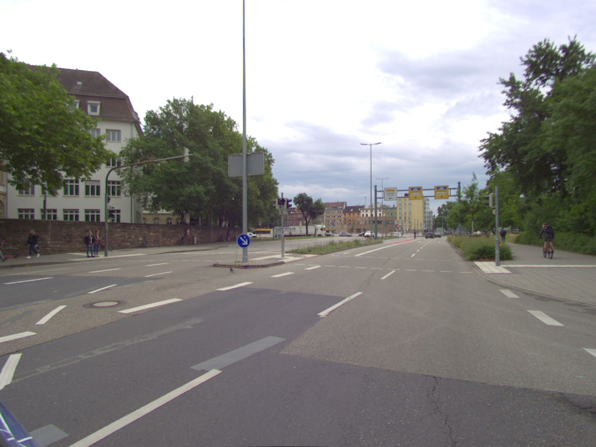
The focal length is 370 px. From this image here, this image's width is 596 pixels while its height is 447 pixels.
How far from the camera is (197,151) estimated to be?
137 feet

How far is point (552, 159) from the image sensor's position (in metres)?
34.6

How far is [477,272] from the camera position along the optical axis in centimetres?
1373

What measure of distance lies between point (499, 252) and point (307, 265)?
28.0ft

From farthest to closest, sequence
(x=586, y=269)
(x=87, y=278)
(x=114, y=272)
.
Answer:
(x=586, y=269) > (x=114, y=272) > (x=87, y=278)

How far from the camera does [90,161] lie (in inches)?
877

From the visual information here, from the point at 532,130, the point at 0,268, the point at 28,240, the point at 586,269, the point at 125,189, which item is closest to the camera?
the point at 586,269

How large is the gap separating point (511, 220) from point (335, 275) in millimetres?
70897

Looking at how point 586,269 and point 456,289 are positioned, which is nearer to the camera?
point 456,289

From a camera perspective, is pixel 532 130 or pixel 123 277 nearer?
pixel 123 277

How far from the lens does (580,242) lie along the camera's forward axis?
23.1 m

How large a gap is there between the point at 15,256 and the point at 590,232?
119 ft

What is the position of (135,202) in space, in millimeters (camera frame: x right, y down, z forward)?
(-21031, -2680, 47376)

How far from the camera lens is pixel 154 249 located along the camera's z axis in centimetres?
3068

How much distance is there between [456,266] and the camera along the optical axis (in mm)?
15672

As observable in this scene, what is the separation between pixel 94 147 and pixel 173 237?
1831 centimetres

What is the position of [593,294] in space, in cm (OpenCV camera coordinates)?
(706, 164, 906)

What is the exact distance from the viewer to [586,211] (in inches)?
975

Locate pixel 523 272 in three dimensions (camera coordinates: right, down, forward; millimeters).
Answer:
(7830, 1672, 13127)

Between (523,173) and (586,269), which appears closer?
(586,269)

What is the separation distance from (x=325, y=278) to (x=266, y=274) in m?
1.98

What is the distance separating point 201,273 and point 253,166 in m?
6.05

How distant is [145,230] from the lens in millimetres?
35142
